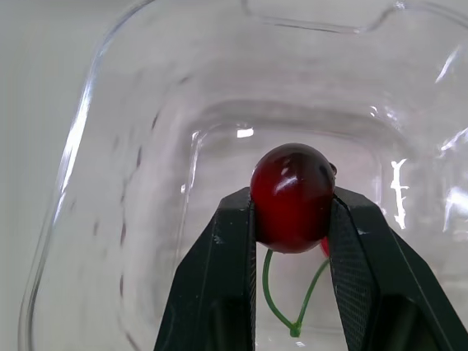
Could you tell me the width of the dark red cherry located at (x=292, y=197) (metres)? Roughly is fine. 0.02 m
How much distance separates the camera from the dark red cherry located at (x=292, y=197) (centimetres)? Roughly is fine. 8 cm
